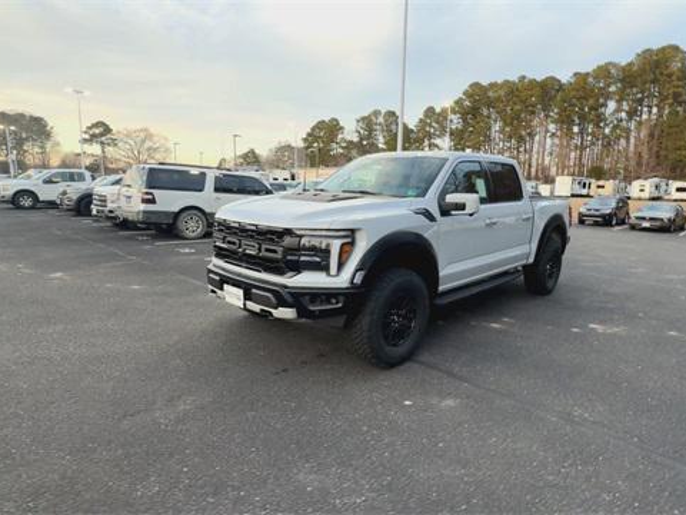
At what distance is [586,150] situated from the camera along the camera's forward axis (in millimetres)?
64536

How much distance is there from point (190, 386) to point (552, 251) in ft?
17.0

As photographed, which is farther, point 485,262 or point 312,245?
point 485,262

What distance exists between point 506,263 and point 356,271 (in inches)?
105

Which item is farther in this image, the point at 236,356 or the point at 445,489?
the point at 236,356

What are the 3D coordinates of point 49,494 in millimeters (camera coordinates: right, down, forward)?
(-1467, 1189, 2356)

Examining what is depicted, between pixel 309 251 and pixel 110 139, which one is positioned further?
pixel 110 139

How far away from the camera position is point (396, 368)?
152 inches

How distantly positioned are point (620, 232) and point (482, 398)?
1763cm

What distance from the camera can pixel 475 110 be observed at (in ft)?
226

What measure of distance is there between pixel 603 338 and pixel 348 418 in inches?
126

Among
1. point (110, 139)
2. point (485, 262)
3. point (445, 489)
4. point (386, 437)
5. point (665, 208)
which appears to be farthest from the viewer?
point (110, 139)

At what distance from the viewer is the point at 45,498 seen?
232 cm

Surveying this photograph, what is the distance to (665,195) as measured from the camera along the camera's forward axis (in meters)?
47.7

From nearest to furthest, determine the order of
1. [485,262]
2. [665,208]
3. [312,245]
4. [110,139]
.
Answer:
[312,245]
[485,262]
[665,208]
[110,139]

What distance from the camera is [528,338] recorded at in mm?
4583

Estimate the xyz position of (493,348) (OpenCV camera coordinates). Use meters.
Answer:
(1.49, 0.90, 4.30)

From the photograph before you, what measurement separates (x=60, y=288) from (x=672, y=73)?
73.4 meters

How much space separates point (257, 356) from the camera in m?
4.08

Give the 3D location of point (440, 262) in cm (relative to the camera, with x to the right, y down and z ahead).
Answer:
(96, 5, 430)

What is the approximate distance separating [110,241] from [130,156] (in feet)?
261

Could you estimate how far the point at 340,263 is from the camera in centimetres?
349

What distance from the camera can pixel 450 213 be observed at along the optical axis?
14.1 feet
